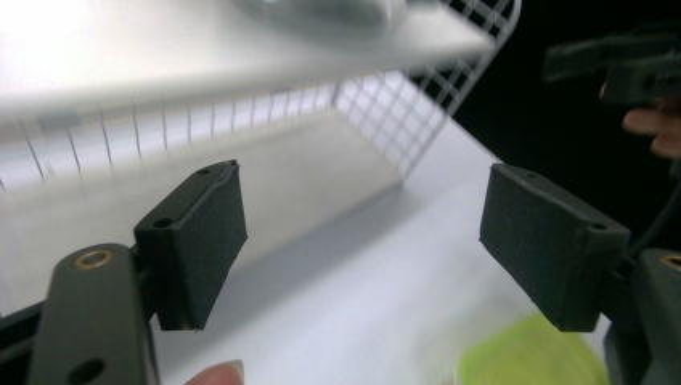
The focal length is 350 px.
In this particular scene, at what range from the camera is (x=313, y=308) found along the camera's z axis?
1.017 feet

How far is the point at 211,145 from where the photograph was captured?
1.236 ft

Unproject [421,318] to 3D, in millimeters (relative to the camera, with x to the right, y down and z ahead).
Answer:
(79, 123, 340)

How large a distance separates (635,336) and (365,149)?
1.332 feet

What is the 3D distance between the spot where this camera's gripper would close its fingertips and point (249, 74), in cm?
8.7

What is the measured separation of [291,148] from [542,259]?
1.165 ft

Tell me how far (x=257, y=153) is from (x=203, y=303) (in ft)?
1.063

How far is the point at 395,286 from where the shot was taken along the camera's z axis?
1.166 feet

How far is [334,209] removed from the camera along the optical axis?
374 mm

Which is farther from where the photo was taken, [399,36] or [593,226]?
[399,36]

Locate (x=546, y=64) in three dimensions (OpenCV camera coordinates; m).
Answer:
(0.164, -0.102, 0.275)

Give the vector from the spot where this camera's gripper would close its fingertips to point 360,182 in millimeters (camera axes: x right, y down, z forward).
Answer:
(19, -8, 308)

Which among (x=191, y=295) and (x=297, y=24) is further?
(x=297, y=24)

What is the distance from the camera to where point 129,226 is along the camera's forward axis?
0.935 ft

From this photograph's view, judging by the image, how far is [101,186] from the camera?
0.301 metres

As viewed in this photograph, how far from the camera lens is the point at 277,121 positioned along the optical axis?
441 mm

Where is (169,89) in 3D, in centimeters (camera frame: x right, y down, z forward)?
(-6.8, -4.1, 13.7)

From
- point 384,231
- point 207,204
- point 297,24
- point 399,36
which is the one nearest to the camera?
point 207,204

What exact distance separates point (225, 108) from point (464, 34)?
0.281m

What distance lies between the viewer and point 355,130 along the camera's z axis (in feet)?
1.592

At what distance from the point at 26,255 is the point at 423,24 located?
0.346 meters

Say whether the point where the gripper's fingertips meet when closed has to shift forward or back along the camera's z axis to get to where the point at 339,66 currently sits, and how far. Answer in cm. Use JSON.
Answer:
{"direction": "forward", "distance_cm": 9.1}

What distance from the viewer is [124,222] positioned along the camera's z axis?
0.286 meters

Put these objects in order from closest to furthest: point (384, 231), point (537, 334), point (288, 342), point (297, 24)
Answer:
1. point (297, 24)
2. point (288, 342)
3. point (537, 334)
4. point (384, 231)

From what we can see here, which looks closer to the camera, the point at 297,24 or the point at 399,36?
the point at 297,24

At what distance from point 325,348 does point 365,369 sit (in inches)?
1.49

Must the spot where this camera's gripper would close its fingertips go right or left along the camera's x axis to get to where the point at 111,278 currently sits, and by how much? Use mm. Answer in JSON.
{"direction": "left", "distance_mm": 46}
